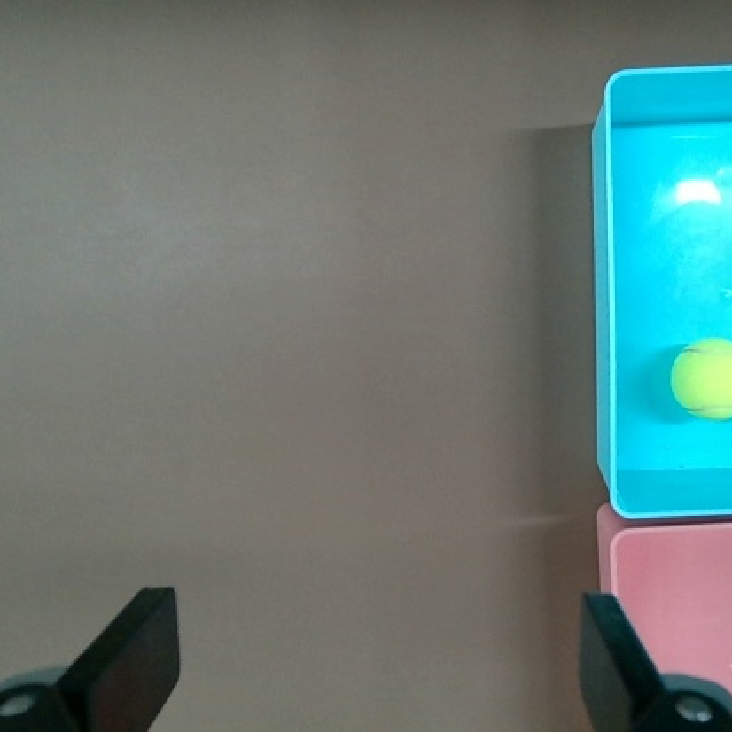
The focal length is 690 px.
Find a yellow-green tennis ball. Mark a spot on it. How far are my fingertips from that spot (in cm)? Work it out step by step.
Where the fingertips would meet: pixel (384, 608), depth ≈ 16.4 cm
Yellow-green tennis ball: pixel (715, 378), depth ≈ 52.8 cm
Ahead = object depth − fingertip depth = 52.8 − 16.4 = 36.4 cm
Right of the fingertips ≈ 23.1 cm
Down from the fingertips ≈ -4.5 cm
Distance = √(ahead² + right² + down²) = √(36.4² + 23.1² + (-4.5)²) = 43.3 cm
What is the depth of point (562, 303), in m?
0.592
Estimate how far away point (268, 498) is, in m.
0.618
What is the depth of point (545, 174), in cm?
58.4
